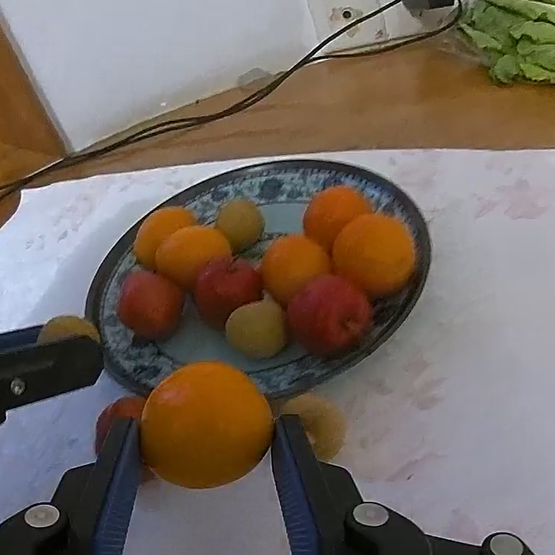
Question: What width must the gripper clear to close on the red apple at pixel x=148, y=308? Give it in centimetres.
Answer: 2.9 cm

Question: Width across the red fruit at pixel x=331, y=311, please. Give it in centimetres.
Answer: 3.0 cm

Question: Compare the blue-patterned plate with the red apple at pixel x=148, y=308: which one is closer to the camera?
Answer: the red apple

